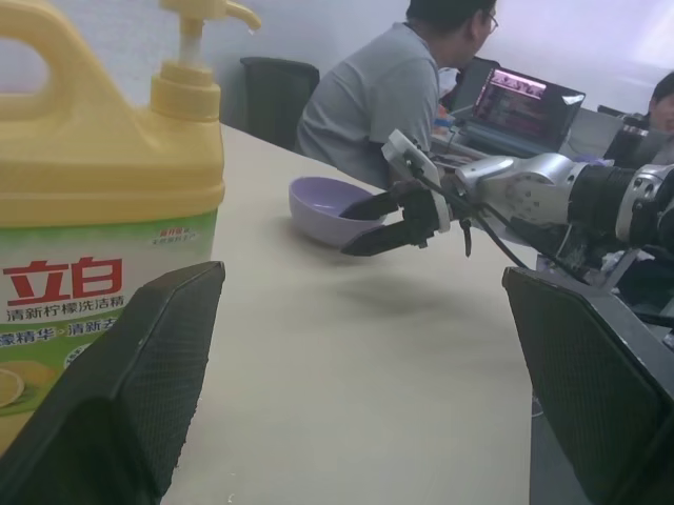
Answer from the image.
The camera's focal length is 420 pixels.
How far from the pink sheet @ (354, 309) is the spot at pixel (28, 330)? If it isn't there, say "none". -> none
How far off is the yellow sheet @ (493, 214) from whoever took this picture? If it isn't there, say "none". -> none
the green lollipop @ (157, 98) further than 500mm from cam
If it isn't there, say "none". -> none
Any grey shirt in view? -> Yes
